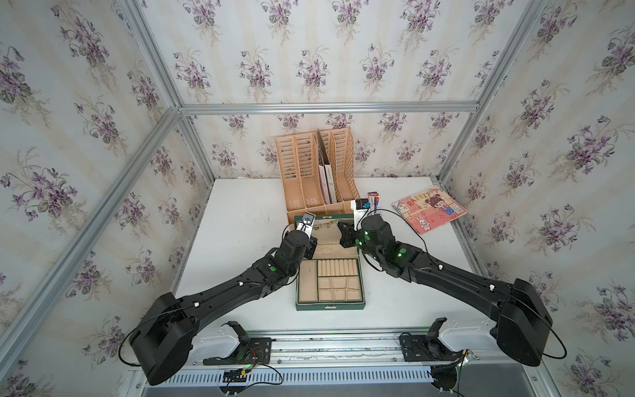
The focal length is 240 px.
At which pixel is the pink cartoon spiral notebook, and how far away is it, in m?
(428, 210), 1.103 m
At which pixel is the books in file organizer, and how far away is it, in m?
(327, 170), 0.868 m
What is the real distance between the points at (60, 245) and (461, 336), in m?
0.941
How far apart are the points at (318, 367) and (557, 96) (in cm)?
106.2
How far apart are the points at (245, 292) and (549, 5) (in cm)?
114.9
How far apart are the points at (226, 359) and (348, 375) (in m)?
0.352
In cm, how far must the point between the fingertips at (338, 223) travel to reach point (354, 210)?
10.9
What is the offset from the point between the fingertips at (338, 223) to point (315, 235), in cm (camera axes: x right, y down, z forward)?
-7.6, 5.0, 7.3
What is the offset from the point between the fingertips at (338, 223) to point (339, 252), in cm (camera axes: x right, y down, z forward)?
1.2, 11.9, 11.3
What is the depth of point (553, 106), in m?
0.715
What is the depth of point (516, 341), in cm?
41.9
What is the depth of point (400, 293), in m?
0.860
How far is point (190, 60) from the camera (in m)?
0.847
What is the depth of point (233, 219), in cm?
106.7
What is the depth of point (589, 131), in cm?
62.4
